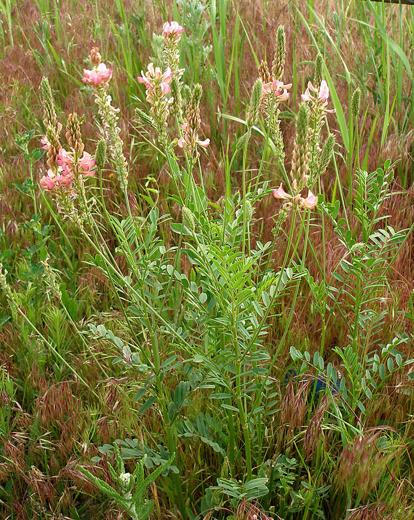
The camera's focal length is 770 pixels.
> what is distance of the tall flowering stem seen at x=108, y=114 to the camera
It's 31.5 inches away.
> Would you say the green flower stem seen at x=240, y=403 or the flower bud seen at x=301, y=148 is farther from the camera?
The green flower stem is further away.
> Please tell me the depth of the pink flower cluster seen at x=66, y=170 as seen from the camera.
Around 30.7 inches.
> Is point x=18, y=323 at a shallower depth than the pale pink flower seen at x=297, y=198? Answer yes or no.
No.
